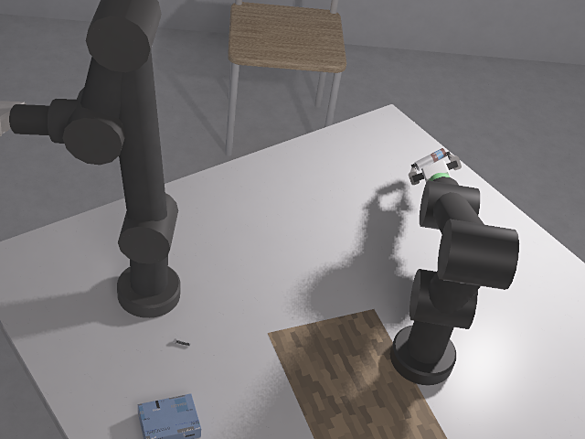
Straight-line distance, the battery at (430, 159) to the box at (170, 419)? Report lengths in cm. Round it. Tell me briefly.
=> It's about 81 cm.
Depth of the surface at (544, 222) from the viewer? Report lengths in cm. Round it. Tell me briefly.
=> 329 cm from the camera.
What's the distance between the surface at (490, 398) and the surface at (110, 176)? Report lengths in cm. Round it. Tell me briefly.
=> Somewhere around 205 cm.
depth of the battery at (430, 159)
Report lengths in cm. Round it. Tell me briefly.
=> I'd estimate 182 cm.
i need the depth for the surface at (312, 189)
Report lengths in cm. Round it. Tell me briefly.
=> Somewhere near 187 cm.
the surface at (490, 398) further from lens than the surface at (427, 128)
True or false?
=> False
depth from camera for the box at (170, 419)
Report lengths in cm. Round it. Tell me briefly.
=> The camera is 137 cm from the box at (170, 419).
